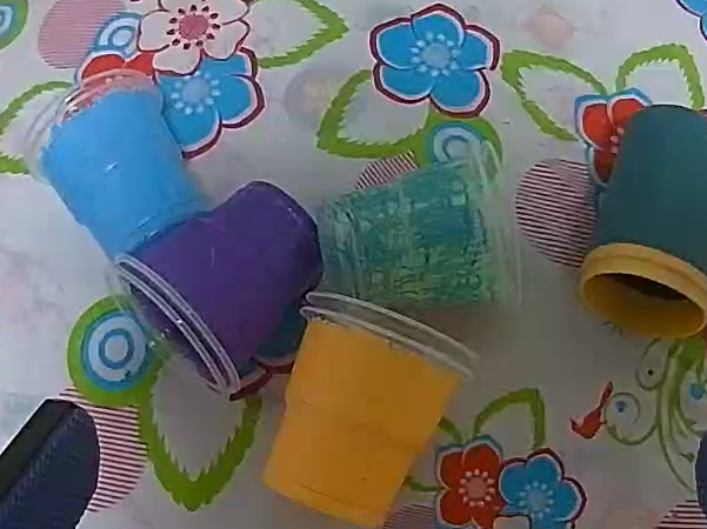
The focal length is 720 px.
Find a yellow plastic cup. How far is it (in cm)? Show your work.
Pixel: (375, 380)
Opposite edges: (288, 384), (428, 440)
Span in pixels = √((428 - 288)² + (440 - 384)²) = 151 px
Actual span ≈ 5.9 cm
Depth = focal length · actual span / span in pixels = 720 · 5.9 / 151 = 28.1 cm
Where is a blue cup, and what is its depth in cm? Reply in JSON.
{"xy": [107, 152], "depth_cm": 31.2}
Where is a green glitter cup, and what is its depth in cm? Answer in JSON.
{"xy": [428, 236], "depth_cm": 29.8}
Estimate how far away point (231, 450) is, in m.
0.309
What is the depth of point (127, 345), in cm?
32.9
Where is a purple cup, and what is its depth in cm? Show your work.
Pixel: (225, 274)
Opposite edges: (181, 223), (282, 321)
Span in pixels = √((282 - 181)² + (321 - 223)²) = 141 px
Actual span ≈ 6.0 cm
Depth = focal length · actual span / span in pixels = 720 · 6.0 / 141 = 30.6 cm
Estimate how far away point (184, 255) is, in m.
0.285
